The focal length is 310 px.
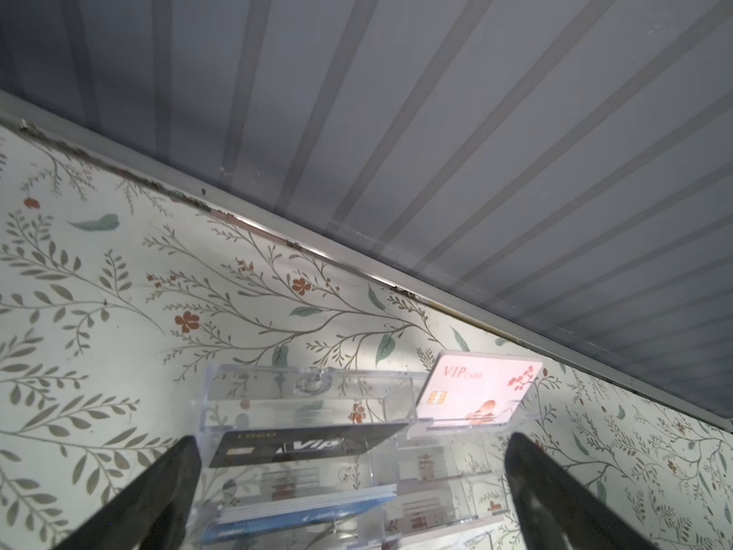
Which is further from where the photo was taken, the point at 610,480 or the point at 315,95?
the point at 610,480

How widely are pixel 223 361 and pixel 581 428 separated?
40.0 centimetres

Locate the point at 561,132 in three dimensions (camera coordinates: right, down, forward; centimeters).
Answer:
(14.2, -9.8, 23.5)

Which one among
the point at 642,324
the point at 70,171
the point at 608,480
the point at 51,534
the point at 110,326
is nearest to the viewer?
the point at 51,534

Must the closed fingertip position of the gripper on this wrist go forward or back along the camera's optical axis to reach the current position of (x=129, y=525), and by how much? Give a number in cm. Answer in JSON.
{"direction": "back", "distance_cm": 3.1}

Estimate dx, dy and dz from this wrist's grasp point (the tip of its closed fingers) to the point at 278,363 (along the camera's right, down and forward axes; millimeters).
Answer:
(-62, 12, 137)

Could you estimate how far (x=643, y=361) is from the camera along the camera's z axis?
49.5 cm

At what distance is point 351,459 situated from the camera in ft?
0.74

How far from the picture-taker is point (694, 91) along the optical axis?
207 mm

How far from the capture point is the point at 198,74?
8.66 inches

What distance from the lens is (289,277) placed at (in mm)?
269

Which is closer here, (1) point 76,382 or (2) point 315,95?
(1) point 76,382

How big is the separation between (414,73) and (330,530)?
289mm

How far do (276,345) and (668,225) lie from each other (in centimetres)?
35.8

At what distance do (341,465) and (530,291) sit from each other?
0.965 ft

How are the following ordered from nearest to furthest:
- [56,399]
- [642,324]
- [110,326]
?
[56,399]
[110,326]
[642,324]

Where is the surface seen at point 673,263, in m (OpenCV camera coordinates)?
(0.308, -0.011, 0.328)

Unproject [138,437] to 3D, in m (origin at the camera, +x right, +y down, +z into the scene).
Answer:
(-0.133, 0.088, 0.171)

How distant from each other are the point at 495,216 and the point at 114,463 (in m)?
0.33

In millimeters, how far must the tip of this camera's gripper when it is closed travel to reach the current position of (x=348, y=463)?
152

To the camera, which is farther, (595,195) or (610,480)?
(610,480)

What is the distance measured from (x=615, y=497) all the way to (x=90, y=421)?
1.594 ft

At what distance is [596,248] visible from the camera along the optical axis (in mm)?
321

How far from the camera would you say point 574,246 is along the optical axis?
1.059 ft

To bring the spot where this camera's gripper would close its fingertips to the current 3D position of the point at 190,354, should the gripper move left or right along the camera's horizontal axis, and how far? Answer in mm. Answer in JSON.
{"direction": "left", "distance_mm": 115}

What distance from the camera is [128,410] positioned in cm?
17.4

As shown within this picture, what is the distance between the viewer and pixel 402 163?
0.870 ft
